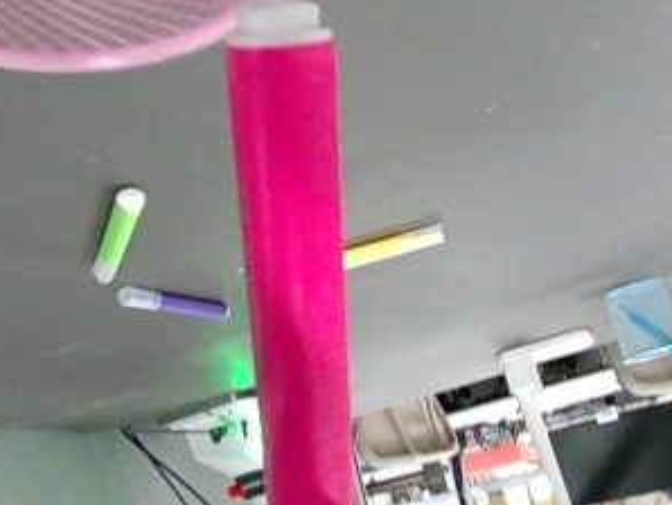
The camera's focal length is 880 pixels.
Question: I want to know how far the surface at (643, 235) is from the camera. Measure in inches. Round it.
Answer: Roughly 36 inches.

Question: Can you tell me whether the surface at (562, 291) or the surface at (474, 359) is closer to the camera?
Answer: The surface at (562, 291).

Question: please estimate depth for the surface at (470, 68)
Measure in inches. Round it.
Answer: Roughly 18 inches.

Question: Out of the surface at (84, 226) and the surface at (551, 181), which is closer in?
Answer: The surface at (84, 226).

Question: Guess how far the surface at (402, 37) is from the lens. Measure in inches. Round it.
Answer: Roughly 16 inches.

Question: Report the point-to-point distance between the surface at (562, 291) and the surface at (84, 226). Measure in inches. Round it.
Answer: Roughly 28 inches.

